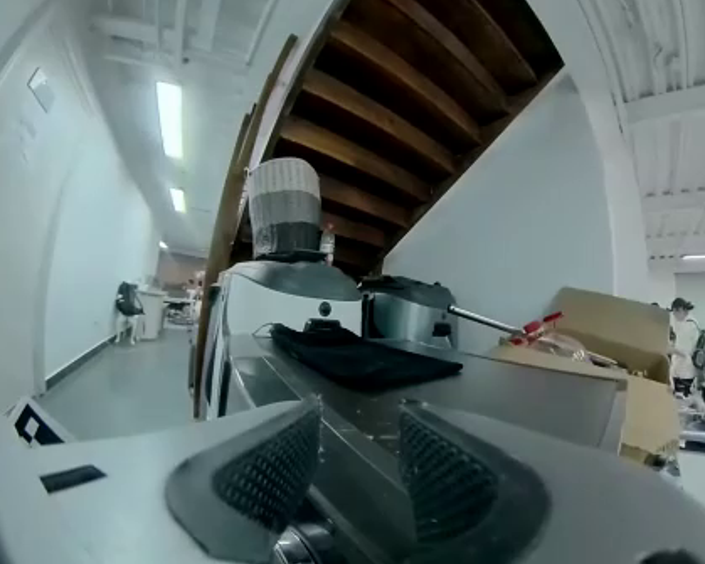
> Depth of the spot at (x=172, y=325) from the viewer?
390.1 centimetres
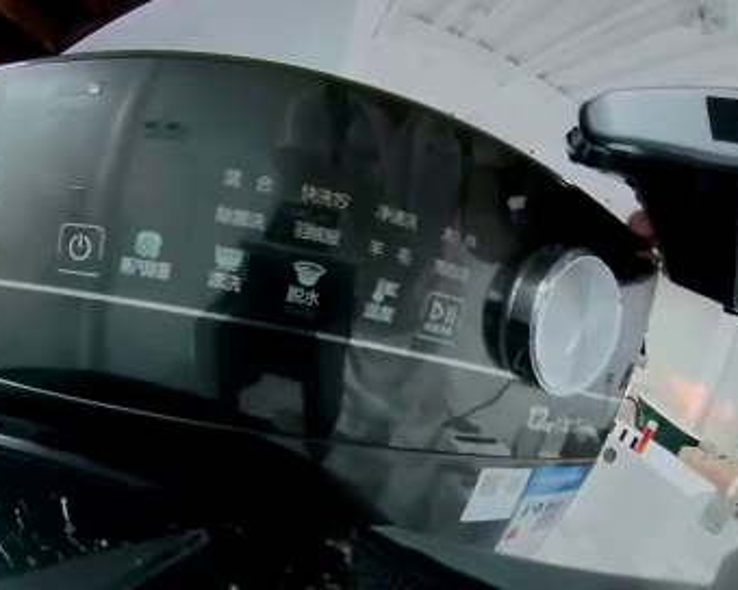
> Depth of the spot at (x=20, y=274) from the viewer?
8.5 centimetres
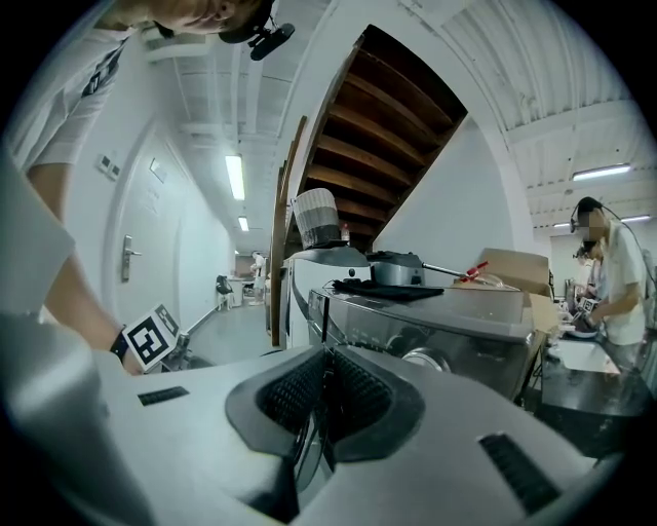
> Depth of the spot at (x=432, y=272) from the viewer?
139.4 centimetres
